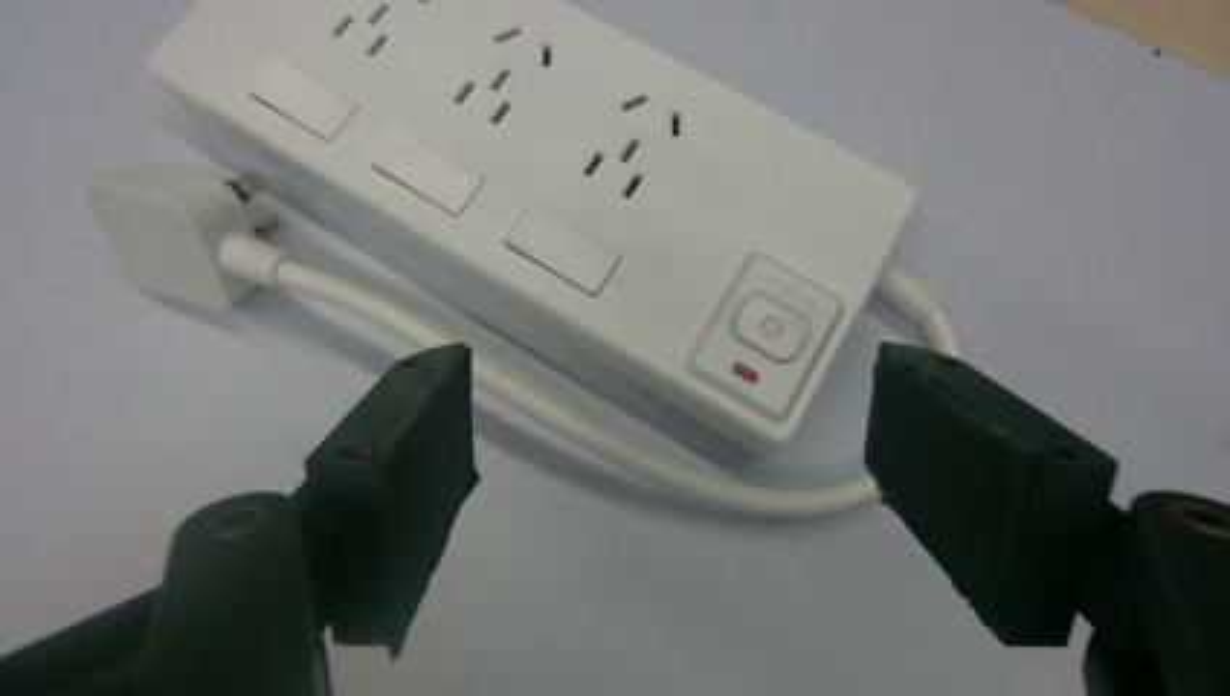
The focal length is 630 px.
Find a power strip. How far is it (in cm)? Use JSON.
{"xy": [668, 230], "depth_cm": 17.0}
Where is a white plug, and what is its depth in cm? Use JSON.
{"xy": [169, 210], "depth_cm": 15.6}
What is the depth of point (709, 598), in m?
0.17
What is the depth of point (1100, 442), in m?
0.18
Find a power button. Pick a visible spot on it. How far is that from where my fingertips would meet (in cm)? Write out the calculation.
Where the fingertips would meet: pixel (663, 384), depth: about 11.2 cm
Power button: pixel (770, 326), depth: about 16.2 cm
Ahead = object depth - fingertip depth = 16.2 - 11.2 = 5.0 cm
Right of the fingertips: about 3.1 cm
Down from the fingertips: about -1.2 cm
Distance = sqrt(ahead^2 + right^2 + down^2) = sqrt(5.0^2 + 3.1^2 + (-1.2)^2) = 6.0 cm
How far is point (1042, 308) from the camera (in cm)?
19.1
